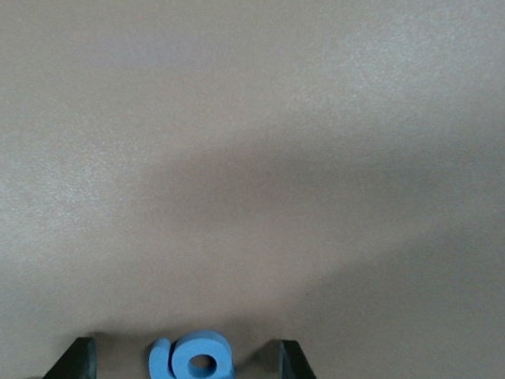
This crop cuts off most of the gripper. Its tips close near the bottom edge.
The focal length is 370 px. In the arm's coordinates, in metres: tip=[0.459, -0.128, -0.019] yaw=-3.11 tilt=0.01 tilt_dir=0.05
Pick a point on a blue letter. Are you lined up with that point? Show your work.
Blue letter: at (190, 367)
Going straight down, the gripper lands at: (187, 361)
Gap right in the image ~ 0.002 m
Gap up in the image ~ 0.006 m
Image right, in the arm's axes = (cos(yaw), sin(yaw)) = (cos(-3.11), sin(-3.11)) = (-1.000, -0.032)
Image up, in the arm's axes = (-sin(yaw), cos(yaw)) = (0.032, -1.000)
Move = gap right * image right + gap up * image up = 0.002 * (-1.000, -0.032) + 0.006 * (0.032, -1.000) = (-0.002, -0.006) m
Goal = tip + move = (0.459, -0.128) + (-0.002, -0.006) = (0.457, -0.134) m
Distance to move = sqrt((-0.002)**2 + (-0.006)**2) = 0.006 m
Lined up (within 0.02 m)? 0.006 < 0.02, so yes
